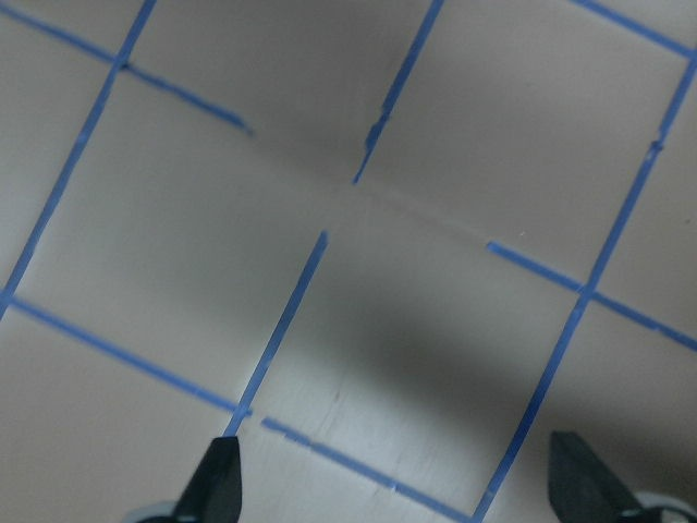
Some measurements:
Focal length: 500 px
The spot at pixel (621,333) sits 46.2 centimeters from the camera.
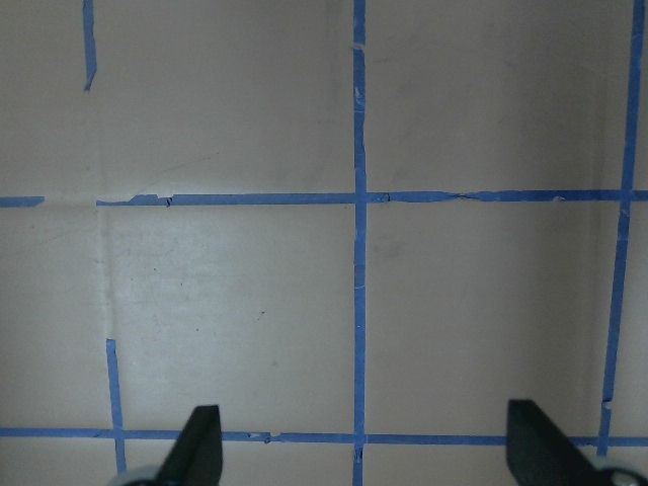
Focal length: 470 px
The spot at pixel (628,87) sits 40.8 centimeters from the camera.
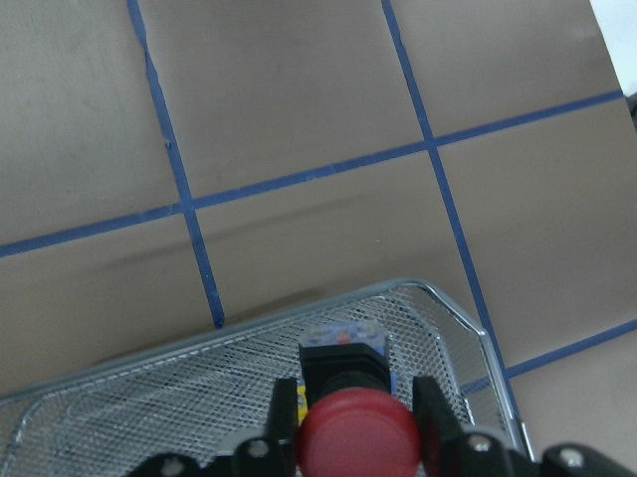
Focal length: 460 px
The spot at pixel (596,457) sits 10.2 centimeters from the camera.
